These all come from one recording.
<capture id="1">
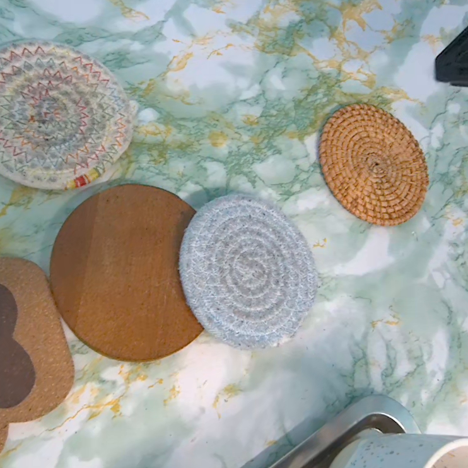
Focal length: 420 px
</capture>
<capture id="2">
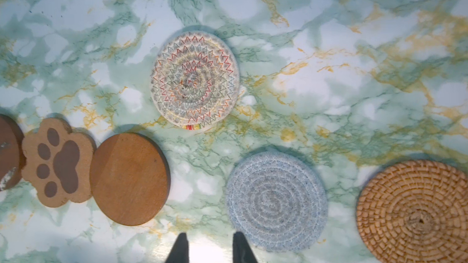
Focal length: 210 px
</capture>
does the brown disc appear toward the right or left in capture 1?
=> left
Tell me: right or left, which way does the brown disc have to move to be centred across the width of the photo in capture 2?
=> left
